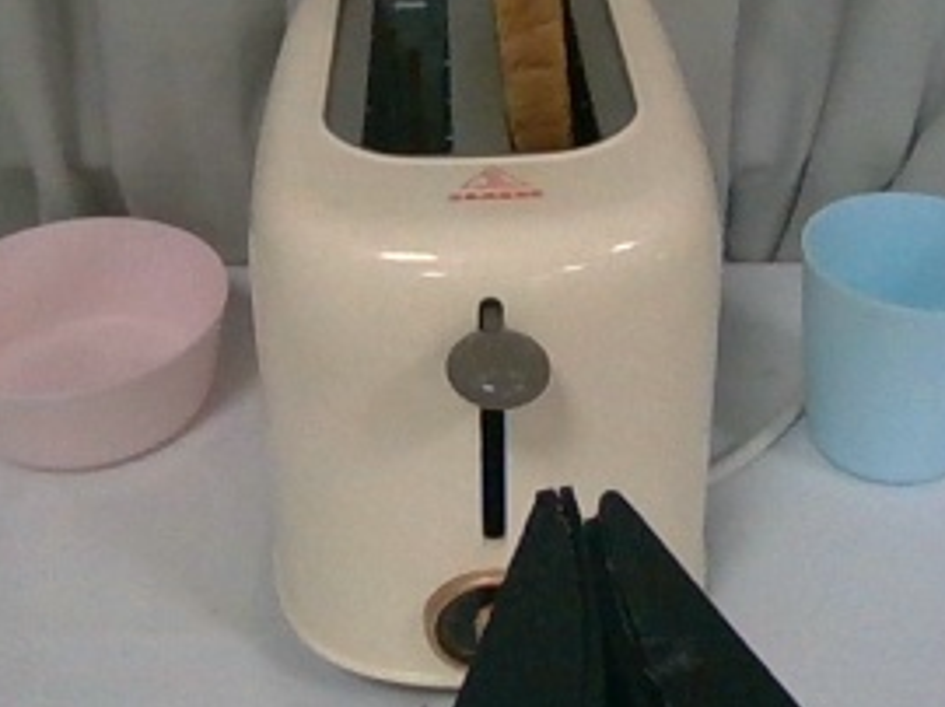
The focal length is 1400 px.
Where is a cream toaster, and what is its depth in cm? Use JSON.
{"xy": [484, 320], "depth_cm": 34.1}
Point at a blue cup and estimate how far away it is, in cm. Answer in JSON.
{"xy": [918, 278], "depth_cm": 50.8}
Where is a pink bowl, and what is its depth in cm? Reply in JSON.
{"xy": [71, 330], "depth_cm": 57.9}
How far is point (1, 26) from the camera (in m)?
0.534
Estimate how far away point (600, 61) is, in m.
0.431
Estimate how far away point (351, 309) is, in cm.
35.1
